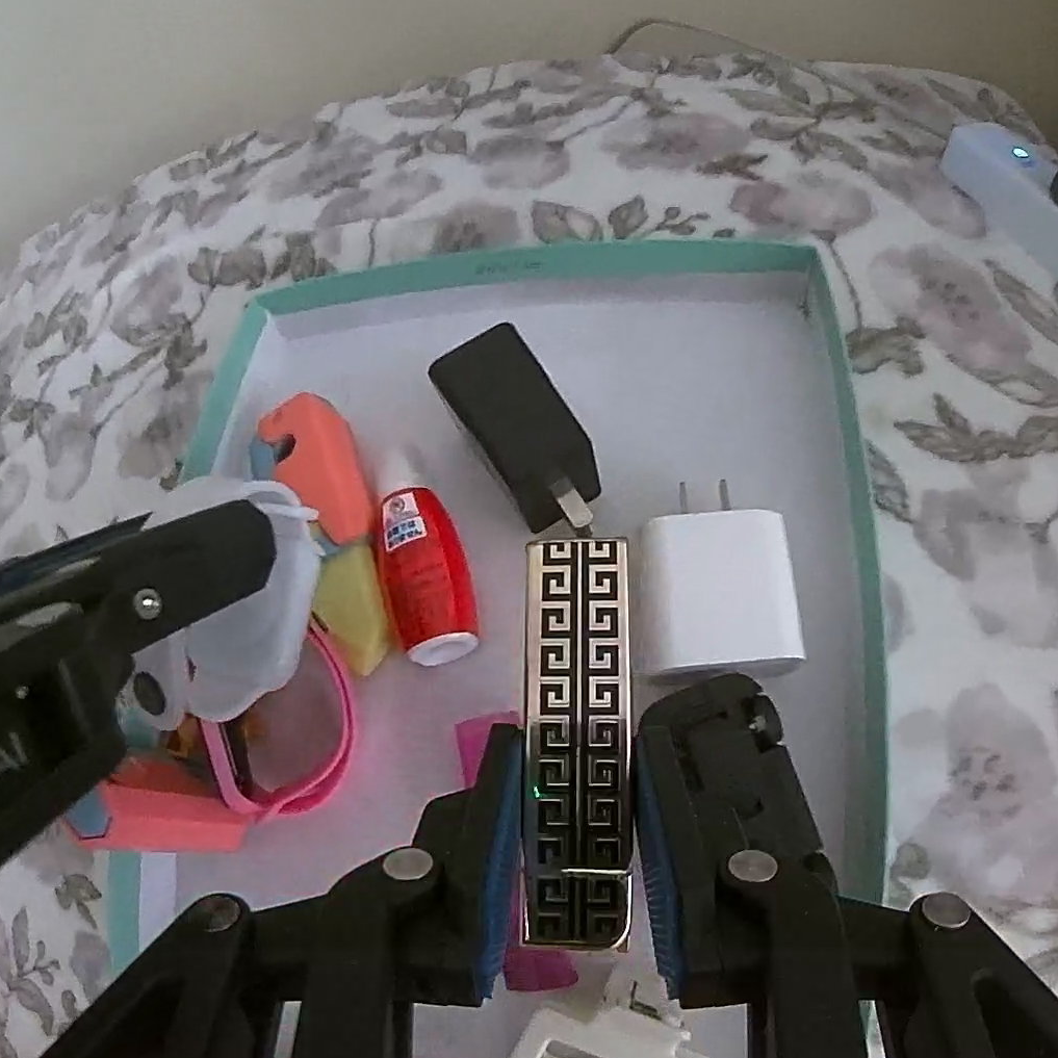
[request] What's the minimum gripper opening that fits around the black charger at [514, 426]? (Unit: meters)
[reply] Roughly 0.027m.
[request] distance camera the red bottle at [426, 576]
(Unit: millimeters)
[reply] The camera is 185mm from the red bottle at [426, 576].
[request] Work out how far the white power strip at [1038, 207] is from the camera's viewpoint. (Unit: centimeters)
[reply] Roughly 20.3cm.
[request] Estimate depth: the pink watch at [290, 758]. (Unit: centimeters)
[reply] I'd say 19.1cm.
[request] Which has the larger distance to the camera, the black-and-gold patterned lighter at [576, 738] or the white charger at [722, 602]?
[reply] The white charger is further away.
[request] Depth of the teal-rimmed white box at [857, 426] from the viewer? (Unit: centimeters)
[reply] Roughly 17.0cm from the viewpoint.
